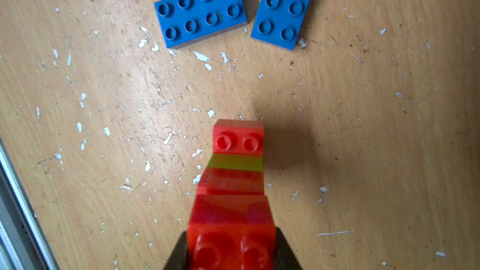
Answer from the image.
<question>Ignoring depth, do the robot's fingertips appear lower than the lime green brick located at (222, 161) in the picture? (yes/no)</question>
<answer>yes</answer>
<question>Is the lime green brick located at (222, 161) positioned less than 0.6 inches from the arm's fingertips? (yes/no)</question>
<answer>no</answer>
